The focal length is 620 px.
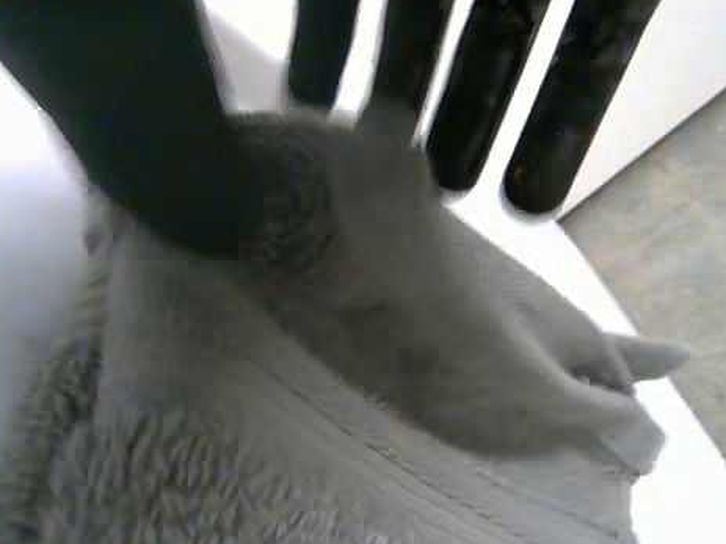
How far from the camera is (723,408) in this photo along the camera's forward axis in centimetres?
60.1

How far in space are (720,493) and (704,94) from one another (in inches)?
17.70

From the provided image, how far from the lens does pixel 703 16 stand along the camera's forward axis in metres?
0.648

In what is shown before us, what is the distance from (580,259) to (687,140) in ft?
0.634

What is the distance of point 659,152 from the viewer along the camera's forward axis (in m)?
0.765

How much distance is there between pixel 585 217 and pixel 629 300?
13.7 cm

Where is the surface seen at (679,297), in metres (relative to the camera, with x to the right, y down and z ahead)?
(0.336, 0.026, 0.675)

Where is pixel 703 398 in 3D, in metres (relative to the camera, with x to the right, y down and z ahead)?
(0.326, 0.121, 0.616)

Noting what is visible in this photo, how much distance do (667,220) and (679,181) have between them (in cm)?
5.2

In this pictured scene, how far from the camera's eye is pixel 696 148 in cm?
73.2

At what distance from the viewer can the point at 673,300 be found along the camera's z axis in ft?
2.221

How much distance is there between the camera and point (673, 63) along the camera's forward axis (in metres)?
0.682

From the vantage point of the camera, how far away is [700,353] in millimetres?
635

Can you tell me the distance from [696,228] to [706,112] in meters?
0.156

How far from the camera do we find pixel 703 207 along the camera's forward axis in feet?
2.281

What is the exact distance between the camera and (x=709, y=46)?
67.5 centimetres

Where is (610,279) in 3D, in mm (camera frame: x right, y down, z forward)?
(289, 8, 738)
